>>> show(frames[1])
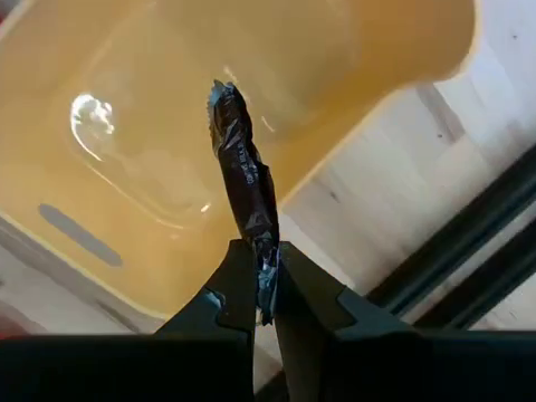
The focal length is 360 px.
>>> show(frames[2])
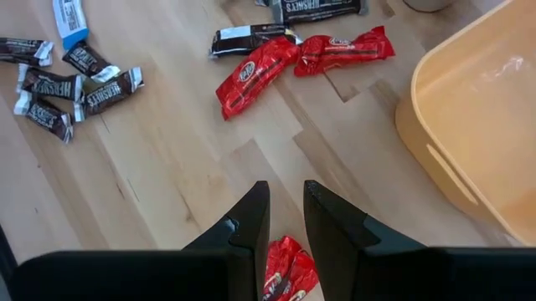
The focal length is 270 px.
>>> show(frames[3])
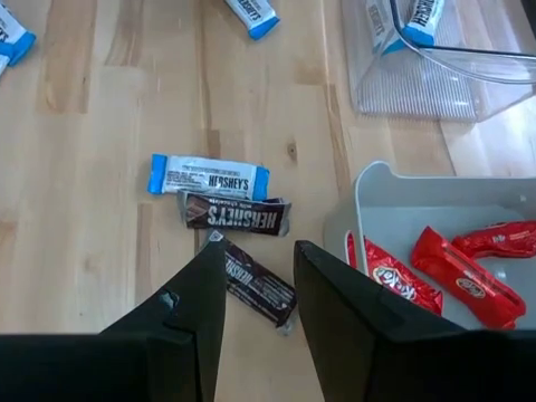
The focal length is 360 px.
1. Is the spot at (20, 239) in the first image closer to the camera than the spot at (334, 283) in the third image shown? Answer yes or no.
no
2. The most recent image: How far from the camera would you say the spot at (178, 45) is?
32.6 cm
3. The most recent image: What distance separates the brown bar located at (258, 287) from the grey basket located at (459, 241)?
15.8 cm
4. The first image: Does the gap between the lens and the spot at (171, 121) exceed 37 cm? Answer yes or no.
no
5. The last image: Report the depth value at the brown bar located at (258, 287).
26.2 cm
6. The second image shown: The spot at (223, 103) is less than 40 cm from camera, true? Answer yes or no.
yes
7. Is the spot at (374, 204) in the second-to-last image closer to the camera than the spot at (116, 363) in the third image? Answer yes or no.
no
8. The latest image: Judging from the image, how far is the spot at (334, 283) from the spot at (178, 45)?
31.0 cm
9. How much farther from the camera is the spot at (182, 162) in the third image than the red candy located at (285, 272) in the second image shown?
5.3 cm
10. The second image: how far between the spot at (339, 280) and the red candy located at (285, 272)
17.0 cm
